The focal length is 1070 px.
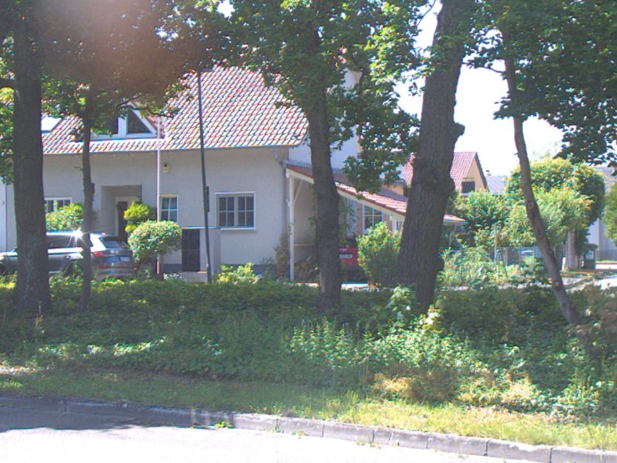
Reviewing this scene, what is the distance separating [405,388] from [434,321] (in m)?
2.74

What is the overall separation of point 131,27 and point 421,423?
36.3 feet

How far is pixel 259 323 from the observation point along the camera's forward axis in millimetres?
15404

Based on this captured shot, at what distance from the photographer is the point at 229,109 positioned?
3703cm

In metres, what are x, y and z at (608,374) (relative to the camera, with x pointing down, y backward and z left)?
(1.16, -9.09, -2.54)

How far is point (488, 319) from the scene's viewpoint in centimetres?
1377

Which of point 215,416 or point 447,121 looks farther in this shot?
point 447,121

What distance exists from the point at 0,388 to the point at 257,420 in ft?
10.8

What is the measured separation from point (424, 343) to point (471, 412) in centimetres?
291

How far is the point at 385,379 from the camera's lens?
1017 centimetres

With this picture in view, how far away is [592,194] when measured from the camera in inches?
1804

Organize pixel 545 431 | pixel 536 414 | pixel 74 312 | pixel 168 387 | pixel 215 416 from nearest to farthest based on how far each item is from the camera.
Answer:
pixel 545 431 → pixel 536 414 → pixel 215 416 → pixel 168 387 → pixel 74 312

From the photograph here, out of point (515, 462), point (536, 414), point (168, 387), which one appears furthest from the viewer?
point (168, 387)

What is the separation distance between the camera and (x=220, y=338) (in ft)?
45.2

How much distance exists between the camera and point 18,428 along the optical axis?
9411 millimetres

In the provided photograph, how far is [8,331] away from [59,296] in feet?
18.7

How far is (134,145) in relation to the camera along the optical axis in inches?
1441

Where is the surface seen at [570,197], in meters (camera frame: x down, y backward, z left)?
(-1.20, -39.58, -9.70)

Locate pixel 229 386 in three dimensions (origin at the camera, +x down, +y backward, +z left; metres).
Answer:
(1.52, -11.04, 0.82)

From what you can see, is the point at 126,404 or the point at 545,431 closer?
the point at 545,431

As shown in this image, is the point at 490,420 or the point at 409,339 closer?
the point at 490,420

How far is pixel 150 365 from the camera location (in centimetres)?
1256

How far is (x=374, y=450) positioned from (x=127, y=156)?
1176 inches
